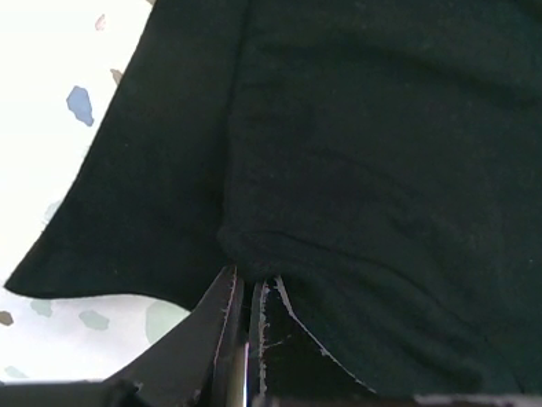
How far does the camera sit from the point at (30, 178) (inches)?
8.0 in.
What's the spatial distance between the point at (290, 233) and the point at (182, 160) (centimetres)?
5.3 cm.
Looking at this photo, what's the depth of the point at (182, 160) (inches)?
8.4 in.
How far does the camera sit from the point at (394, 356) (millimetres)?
226 mm.
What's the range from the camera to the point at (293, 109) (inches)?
8.7 in.
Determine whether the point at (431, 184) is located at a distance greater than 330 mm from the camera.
No.
